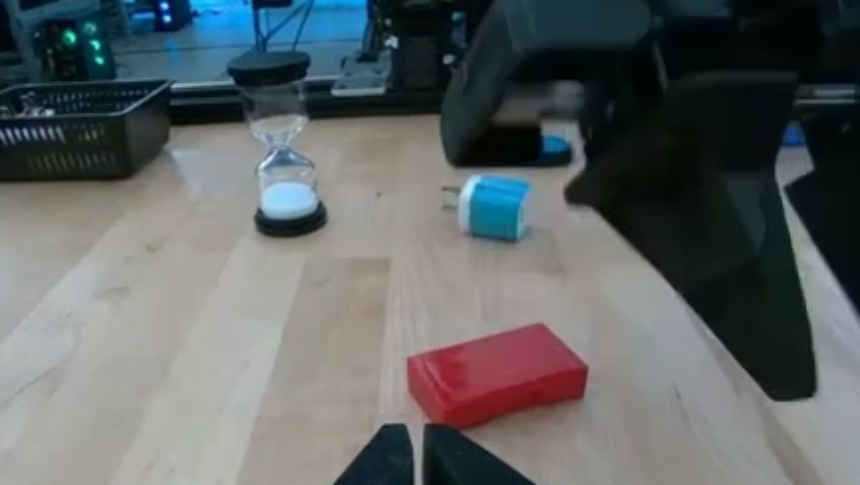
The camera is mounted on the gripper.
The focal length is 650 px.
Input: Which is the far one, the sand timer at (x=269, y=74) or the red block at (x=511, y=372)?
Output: The sand timer is further away.
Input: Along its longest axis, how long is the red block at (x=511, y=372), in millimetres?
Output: It measures roughly 64 millimetres.
